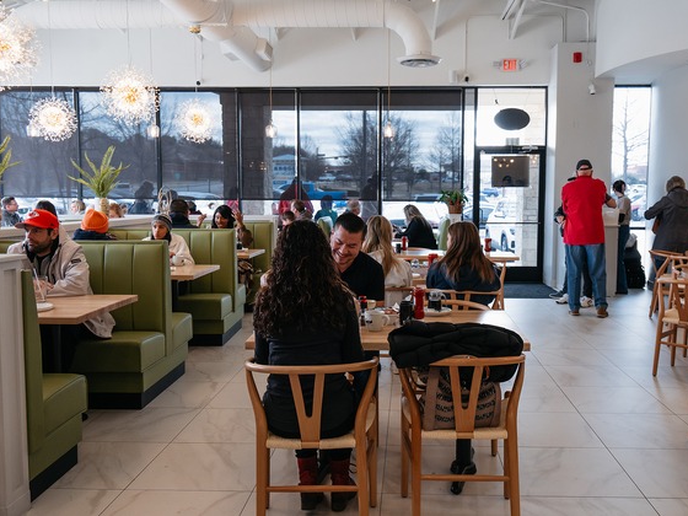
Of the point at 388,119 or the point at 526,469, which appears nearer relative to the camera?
the point at 526,469

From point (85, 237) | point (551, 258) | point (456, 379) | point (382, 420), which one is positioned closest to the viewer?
point (456, 379)

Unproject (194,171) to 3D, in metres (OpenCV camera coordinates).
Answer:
(-2.43, -1.42, 10.86)

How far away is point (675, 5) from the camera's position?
7559mm

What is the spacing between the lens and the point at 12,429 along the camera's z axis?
2972 mm

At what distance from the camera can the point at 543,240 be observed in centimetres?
1047

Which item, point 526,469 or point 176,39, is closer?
point 526,469

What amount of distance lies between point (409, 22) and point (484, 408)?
21.5 feet

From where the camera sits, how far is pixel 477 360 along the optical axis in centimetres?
245

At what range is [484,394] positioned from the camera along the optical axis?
2668 mm

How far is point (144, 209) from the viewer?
35.9 feet

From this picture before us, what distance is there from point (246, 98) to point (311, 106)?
106 centimetres

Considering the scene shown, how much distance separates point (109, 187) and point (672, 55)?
22.8 ft

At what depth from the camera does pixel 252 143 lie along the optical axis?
10753 mm

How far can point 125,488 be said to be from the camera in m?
3.25

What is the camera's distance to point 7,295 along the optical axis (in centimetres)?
292

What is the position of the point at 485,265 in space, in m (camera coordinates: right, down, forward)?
(0.96, 0.05, 4.34)

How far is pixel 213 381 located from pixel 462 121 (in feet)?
22.6

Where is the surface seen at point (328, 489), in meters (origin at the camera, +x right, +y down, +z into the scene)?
(-0.06, 0.93, 2.63)

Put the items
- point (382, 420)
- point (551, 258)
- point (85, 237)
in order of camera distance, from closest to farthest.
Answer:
point (382, 420) → point (85, 237) → point (551, 258)

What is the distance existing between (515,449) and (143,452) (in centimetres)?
212

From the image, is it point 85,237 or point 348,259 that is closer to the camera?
point 348,259

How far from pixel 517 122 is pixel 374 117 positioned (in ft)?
7.63
